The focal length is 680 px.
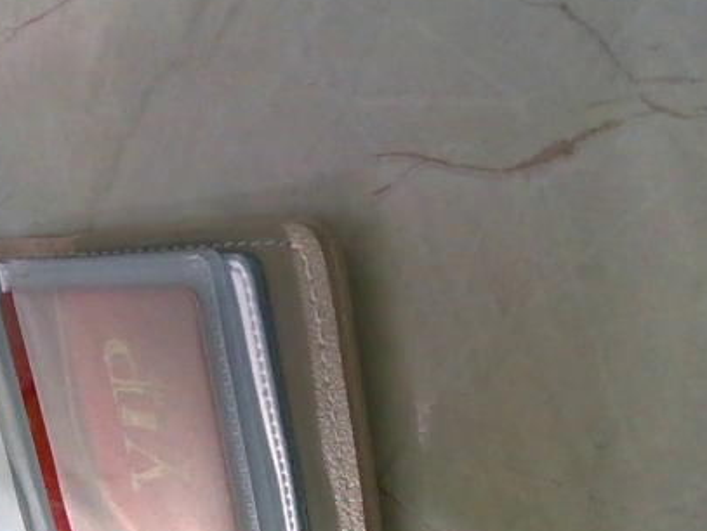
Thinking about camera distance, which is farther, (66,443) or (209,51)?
(66,443)

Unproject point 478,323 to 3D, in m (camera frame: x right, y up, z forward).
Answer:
(0.016, -0.008, 0.090)

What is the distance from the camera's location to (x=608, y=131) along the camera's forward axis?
7.8 cm

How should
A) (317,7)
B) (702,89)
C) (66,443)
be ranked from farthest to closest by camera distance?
(66,443) > (317,7) > (702,89)

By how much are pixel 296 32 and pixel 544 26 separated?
0.033m

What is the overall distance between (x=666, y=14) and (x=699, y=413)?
0.043m

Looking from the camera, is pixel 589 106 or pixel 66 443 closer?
pixel 589 106

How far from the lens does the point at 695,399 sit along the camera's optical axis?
0.079 m

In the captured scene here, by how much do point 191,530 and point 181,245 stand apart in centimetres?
5.0

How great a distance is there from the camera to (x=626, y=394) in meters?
0.083

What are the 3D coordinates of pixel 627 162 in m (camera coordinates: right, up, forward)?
(0.030, 0.011, 0.077)

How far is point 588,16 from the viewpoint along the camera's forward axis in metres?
0.076

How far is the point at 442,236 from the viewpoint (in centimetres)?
9.1

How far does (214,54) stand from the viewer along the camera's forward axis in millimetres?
103

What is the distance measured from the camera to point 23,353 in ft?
0.428

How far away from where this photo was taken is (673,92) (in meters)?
0.074

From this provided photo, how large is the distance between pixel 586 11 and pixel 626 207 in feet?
0.070

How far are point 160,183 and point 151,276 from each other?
17 mm

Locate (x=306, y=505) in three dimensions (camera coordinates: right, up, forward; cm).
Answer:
(-0.7, -3.7, 10.3)

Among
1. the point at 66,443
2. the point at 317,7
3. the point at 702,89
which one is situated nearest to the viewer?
the point at 702,89

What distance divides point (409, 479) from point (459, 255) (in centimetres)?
3.6

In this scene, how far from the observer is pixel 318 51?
9.4cm

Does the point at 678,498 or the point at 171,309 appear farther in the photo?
the point at 171,309
